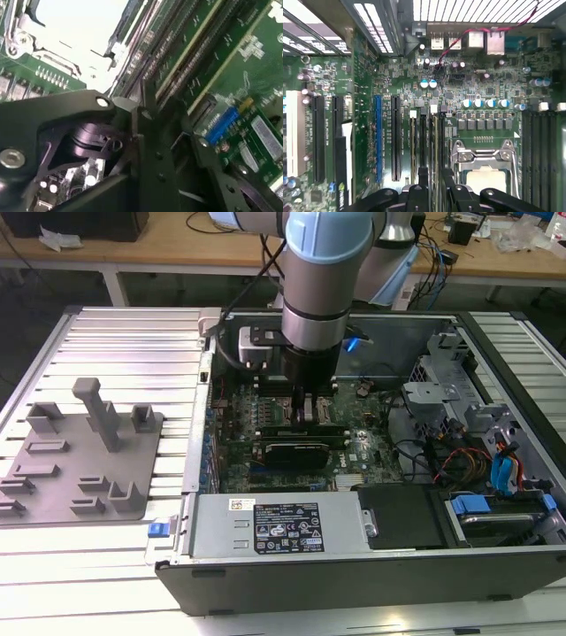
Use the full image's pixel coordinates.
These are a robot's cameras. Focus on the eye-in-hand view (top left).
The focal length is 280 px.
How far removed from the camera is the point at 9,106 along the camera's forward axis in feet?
0.287

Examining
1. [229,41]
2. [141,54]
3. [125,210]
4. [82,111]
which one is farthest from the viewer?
[141,54]

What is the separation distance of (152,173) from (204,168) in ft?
0.092

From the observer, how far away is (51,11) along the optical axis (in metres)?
0.158

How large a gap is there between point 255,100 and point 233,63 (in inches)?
1.24

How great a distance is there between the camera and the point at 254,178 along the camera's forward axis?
119mm

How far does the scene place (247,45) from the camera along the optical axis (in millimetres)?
172

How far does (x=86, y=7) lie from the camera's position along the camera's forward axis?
157mm

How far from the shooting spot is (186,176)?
0.108 m

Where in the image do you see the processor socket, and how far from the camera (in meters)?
[83,1], 0.156 meters

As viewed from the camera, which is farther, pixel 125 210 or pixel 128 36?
pixel 128 36

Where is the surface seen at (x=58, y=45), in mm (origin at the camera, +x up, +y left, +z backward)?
(36, 49, -168)

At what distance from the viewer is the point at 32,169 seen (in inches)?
2.75

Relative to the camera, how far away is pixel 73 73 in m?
0.179

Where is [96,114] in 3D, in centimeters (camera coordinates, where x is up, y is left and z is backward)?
(-0.3, 1.8, -11.0)

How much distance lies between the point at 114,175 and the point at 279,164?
0.275ft

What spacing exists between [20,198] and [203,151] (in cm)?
7.8

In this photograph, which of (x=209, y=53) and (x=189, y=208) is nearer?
(x=189, y=208)
